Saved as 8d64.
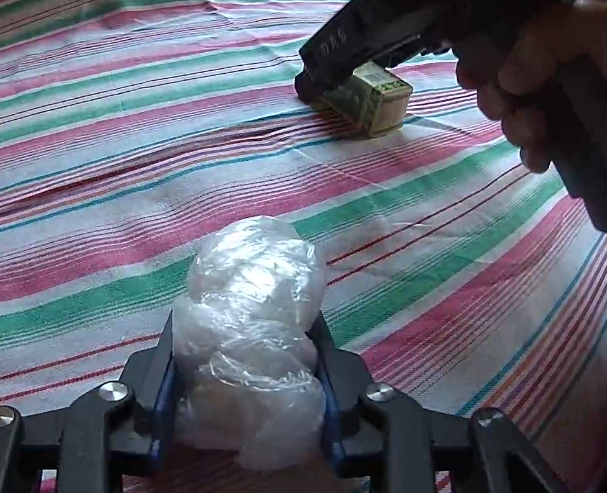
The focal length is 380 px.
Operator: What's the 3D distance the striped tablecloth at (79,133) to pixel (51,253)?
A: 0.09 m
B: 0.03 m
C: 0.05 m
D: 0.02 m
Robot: A
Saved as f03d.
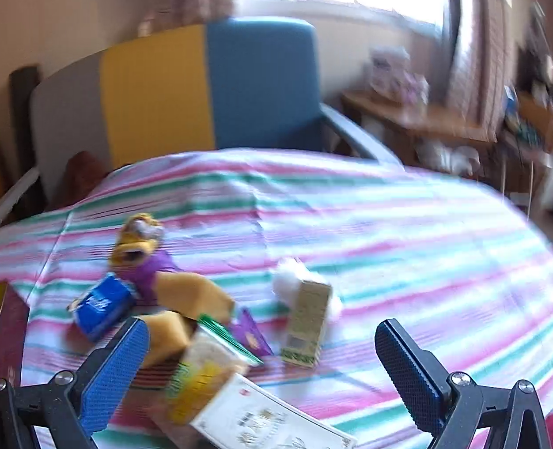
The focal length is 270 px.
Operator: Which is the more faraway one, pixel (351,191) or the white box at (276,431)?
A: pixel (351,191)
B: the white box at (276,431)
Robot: A
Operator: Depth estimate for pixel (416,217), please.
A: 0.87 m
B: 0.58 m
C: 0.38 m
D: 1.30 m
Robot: C
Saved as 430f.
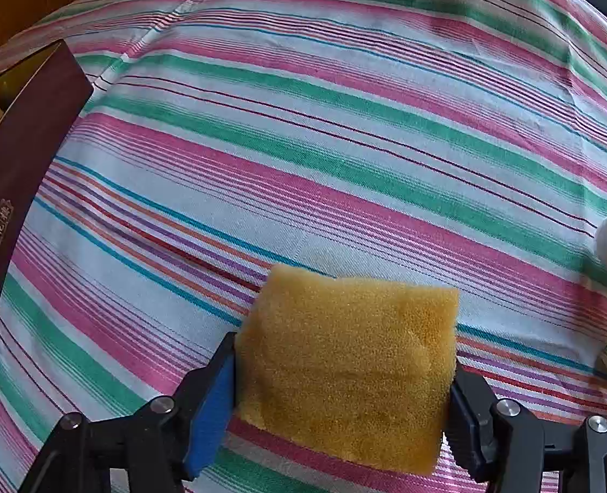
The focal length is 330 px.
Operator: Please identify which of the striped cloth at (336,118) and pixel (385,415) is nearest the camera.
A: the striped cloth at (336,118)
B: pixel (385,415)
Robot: B
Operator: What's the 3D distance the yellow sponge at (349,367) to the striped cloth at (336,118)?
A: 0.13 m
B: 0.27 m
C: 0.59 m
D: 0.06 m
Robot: A
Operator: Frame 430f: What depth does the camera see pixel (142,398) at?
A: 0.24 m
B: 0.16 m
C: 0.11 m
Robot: C
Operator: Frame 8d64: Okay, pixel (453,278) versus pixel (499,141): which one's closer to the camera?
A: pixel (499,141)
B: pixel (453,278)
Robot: B
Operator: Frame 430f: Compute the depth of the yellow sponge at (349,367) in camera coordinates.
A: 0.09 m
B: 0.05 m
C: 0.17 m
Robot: A
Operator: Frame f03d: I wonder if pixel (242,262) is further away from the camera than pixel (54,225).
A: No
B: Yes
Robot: A
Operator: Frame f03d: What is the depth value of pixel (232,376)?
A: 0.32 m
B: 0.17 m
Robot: B
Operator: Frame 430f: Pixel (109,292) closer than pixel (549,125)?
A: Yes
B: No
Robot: A
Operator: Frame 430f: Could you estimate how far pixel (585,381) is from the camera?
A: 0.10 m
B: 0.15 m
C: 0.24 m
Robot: A
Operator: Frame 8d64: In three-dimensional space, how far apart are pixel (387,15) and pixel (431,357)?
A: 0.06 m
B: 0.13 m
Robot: B
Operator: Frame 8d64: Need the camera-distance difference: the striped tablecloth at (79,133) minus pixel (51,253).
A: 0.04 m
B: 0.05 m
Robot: B
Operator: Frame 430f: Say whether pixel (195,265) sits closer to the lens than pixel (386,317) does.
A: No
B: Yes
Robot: A
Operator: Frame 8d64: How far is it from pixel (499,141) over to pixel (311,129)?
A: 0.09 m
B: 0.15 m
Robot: B
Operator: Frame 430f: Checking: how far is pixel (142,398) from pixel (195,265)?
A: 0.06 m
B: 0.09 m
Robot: A
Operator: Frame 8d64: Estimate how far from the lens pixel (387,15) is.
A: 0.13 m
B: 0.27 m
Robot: A
